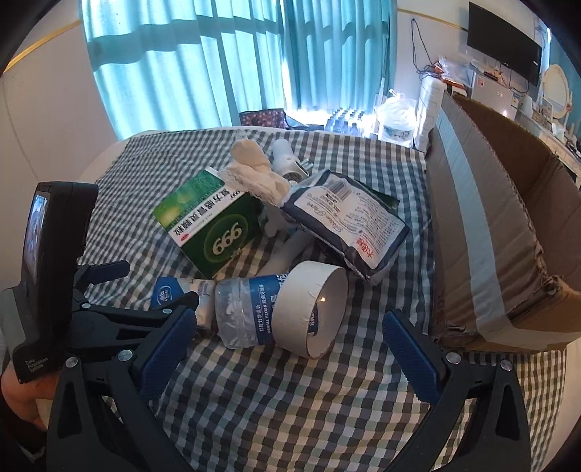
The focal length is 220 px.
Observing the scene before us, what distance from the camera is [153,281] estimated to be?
253mm

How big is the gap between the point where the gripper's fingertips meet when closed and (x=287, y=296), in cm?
2.5

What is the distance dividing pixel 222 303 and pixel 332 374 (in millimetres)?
112

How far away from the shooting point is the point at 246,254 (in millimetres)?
263

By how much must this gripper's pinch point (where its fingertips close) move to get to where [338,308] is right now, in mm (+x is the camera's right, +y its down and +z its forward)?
(40, 18, 53)

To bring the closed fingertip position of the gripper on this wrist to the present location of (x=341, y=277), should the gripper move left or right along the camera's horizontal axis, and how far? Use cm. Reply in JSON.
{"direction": "right", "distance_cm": 4.0}

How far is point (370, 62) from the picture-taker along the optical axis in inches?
50.36

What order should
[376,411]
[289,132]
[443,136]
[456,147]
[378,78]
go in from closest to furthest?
1. [376,411]
2. [456,147]
3. [443,136]
4. [289,132]
5. [378,78]

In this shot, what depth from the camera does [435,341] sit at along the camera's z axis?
164 mm

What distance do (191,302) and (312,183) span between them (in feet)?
0.53

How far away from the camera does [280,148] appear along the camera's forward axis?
333 mm

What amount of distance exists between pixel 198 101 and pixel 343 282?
1.18 m

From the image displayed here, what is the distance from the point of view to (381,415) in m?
0.14

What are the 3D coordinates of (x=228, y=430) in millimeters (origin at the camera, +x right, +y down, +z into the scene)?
(-55, 164, 143)

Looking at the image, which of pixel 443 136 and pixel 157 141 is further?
pixel 157 141

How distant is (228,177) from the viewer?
0.22m

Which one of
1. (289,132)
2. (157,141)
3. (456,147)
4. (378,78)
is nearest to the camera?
(456,147)

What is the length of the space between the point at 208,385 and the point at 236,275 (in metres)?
0.13

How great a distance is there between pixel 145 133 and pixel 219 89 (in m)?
0.77

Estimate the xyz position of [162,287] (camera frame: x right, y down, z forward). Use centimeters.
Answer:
(-13.8, 4.7, 21.3)

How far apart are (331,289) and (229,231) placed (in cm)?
12.2

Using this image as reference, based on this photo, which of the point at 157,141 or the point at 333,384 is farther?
the point at 157,141

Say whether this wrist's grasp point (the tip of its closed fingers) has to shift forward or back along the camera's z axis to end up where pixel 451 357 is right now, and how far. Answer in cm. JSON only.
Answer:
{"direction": "back", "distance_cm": 7.0}

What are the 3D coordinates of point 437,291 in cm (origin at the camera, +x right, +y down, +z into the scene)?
(14.5, 4.6, 18.3)

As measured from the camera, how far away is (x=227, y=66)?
3.231ft

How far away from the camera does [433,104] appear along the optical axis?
1011 millimetres
